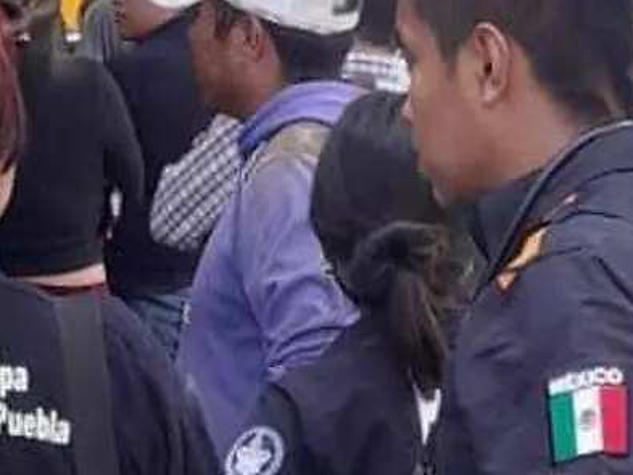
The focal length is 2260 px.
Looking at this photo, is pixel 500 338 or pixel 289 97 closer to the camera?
pixel 500 338

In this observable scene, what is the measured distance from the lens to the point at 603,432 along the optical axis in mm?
1961

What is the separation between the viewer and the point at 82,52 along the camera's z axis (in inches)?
268

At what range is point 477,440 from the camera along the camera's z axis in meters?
2.04

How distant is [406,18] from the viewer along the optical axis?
7.45ft

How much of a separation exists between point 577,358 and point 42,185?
268 centimetres

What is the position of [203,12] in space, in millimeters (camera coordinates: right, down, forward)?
(-188, -376, 3773)

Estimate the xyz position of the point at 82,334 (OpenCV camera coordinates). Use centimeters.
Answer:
(-21, 9, 205)

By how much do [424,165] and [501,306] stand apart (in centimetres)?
25

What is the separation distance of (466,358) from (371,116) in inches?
33.1

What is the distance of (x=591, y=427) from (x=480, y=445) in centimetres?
12

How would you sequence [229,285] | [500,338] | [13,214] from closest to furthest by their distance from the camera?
[500,338]
[229,285]
[13,214]

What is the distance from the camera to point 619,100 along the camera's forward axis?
2.23 m

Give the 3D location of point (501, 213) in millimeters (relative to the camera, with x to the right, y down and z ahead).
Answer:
(177, -23, 2184)

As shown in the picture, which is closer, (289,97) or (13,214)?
(289,97)

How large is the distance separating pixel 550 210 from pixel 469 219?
257 mm

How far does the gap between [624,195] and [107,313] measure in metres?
0.49

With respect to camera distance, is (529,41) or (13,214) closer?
(529,41)

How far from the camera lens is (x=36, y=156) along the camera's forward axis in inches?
179

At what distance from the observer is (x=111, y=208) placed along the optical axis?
4.81 metres

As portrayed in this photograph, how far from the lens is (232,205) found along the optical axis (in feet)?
11.1

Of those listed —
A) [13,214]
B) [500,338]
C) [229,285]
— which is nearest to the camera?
[500,338]

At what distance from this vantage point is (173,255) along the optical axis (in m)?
4.95
